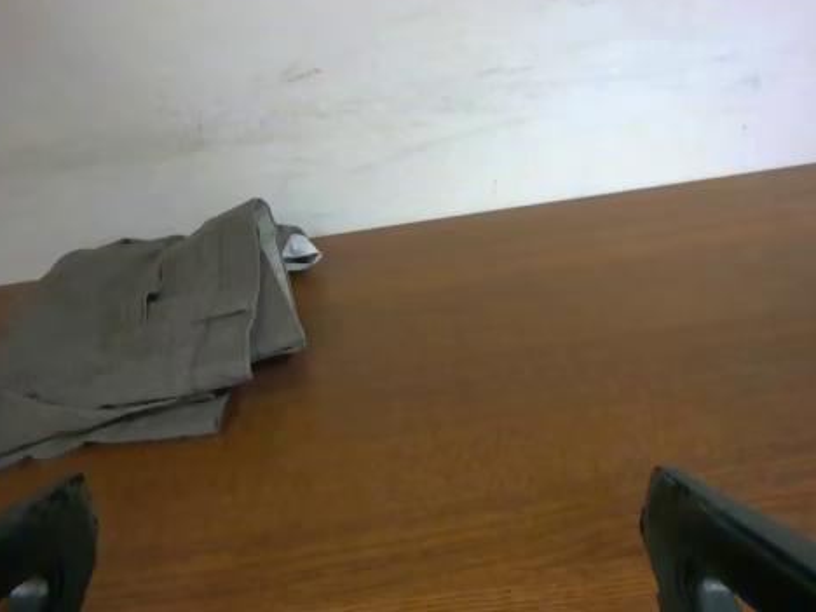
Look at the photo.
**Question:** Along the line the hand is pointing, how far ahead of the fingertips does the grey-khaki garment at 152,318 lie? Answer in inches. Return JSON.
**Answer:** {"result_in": 12.4}

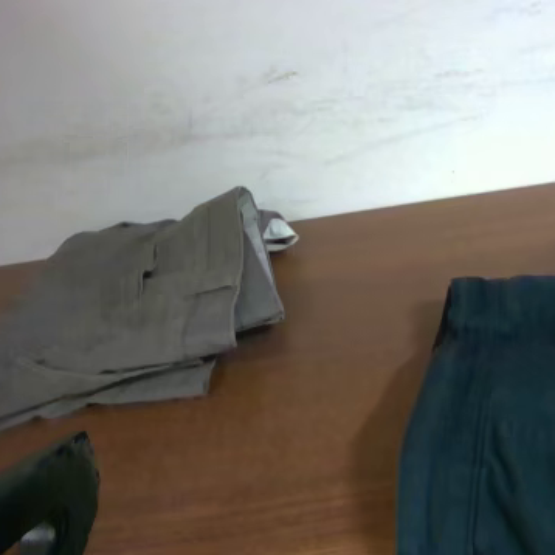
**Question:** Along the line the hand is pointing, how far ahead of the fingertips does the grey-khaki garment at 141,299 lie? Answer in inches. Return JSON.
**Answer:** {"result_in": 12.0}

